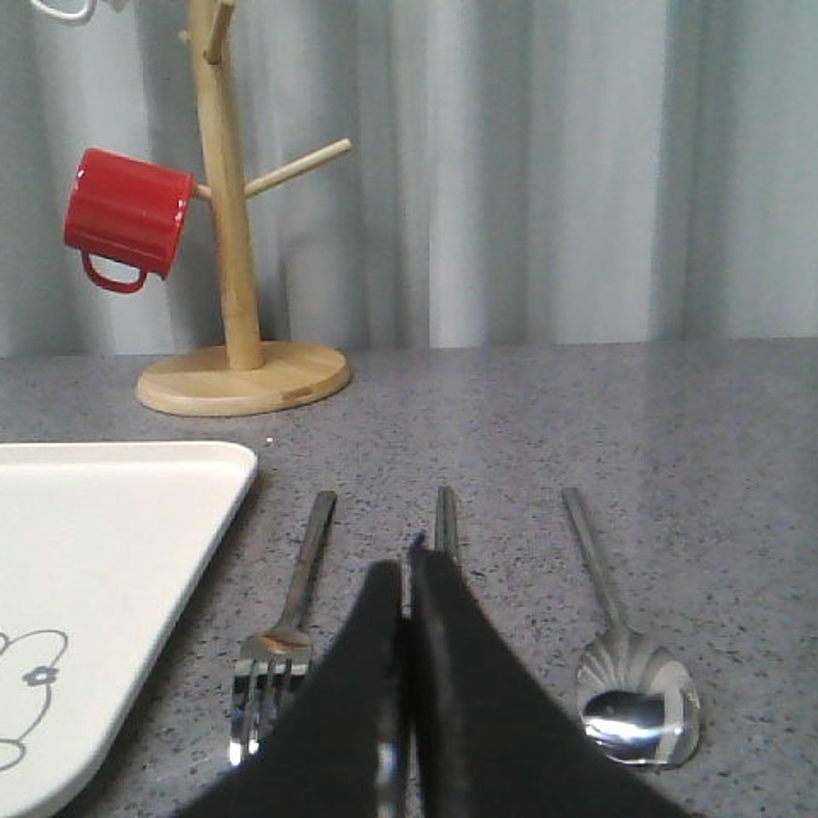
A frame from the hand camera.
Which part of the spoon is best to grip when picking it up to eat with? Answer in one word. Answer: Handle
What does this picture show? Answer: A gripper reaches over a speckled grey surface set with metal cutlery, with a pale tray to one side and a mug hanging on a wooden stand behind.
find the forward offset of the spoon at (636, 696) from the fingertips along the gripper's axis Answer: 4.4 inches
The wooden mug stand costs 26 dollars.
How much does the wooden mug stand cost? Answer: 26 dollars
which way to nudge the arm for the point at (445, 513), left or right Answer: right
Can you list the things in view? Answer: There is a red mug on a wooden stand, a white tray, a fork, a spoon, another thin metal utensil, a dark gripper and a pale curtain.
